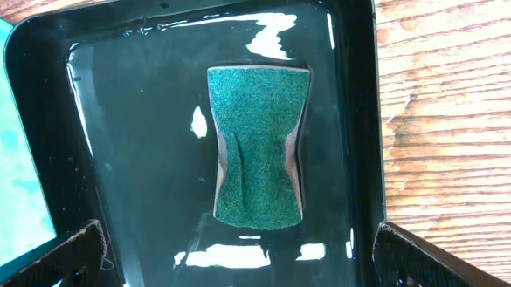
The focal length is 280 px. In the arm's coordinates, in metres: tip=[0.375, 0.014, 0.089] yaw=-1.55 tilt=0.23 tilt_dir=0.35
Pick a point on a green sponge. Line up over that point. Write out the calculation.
Green sponge: pixel (258, 93)
Going straight down, the gripper lands at: (247, 170)
Error right in the image ~ 0.006 m
Error up in the image ~ 0.043 m
Image right, in the arm's axes = (cos(yaw), sin(yaw)) = (cos(-1.55), sin(-1.55)) = (0.021, -1.000)
Image up, in the arm's axes = (-sin(yaw), cos(yaw)) = (1.000, 0.021)
Move = error right * image right + error up * image up = 0.006 * (0.021, -1.000) + 0.043 * (1.000, 0.021) = (0.043, -0.005) m
New position = tip + move = (0.375, 0.014) + (0.043, -0.005) = (0.418, 0.009) m
Length of the move = sqrt(0.043**2 + (-0.005)**2) = 0.043 m
Lined up before moving (within 0.02 m)? 0.043 >= 0.02, so no
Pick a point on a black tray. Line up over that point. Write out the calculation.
Black tray: pixel (109, 60)
Going straight down, the gripper lands at: (247, 170)
Error right in the image ~ -0.091 m
Error up in the image ~ 0.061 m
Image right, in the arm's axes = (cos(yaw), sin(yaw)) = (cos(-1.55), sin(-1.55)) = (0.021, -1.000)
Image up, in the arm's axes = (-sin(yaw), cos(yaw)) = (1.000, 0.021)
Move = error right * image right + error up * image up = -0.091 * (0.021, -1.000) + 0.061 * (1.000, 0.021) = (0.059, 0.092) m
New position = tip + move = (0.375, 0.014) + (0.059, 0.092) = (0.434, 0.106) m
Length of the move = sqrt(0.059**2 + 0.092**2) = 0.109 m
Lined up before moving (within 0.02 m)? 0.109 >= 0.02, so no
